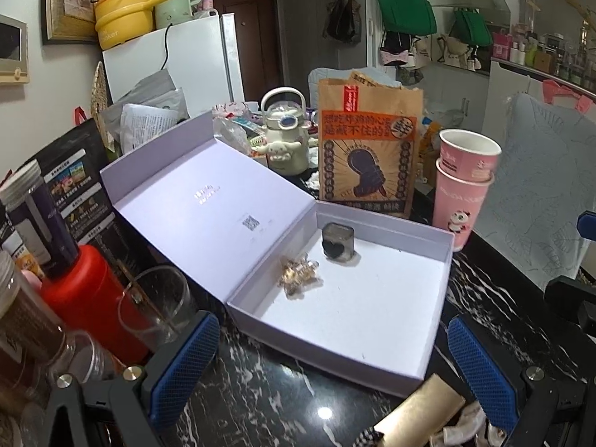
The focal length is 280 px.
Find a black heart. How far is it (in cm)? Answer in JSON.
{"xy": [338, 248], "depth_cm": 39.6}
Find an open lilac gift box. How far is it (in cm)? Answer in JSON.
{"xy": [377, 334], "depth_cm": 31.2}
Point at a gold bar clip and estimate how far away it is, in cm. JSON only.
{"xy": [418, 423], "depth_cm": 19.8}
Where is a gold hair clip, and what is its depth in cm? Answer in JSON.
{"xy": [298, 278], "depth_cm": 35.9}
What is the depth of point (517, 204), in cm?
74.6
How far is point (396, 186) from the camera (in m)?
0.42
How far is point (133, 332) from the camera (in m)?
0.20
